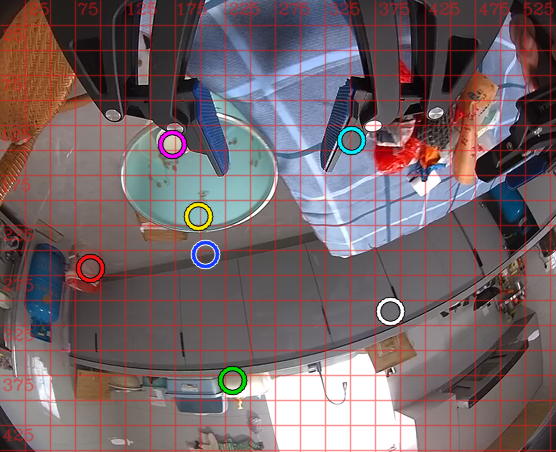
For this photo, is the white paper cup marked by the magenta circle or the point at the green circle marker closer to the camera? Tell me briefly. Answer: That would be the white paper cup marked by the magenta circle.
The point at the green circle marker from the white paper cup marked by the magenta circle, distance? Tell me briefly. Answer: Estimated: 1164 millimetres.
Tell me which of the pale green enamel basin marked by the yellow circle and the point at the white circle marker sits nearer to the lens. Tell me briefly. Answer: Pretty sure it's the pale green enamel basin marked by the yellow circle.
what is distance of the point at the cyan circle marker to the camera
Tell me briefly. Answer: The point at the cyan circle marker sits about 87 millimetres away.
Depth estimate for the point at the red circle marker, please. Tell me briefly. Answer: It's roughly 968 millimetres from the lens.
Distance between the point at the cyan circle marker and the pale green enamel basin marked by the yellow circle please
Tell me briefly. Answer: They're about 331 millimetres apart.
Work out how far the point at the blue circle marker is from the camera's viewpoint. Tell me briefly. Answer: 1392 millimetres, roughly.
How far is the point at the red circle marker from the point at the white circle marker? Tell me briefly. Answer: 1787 millimetres or so.
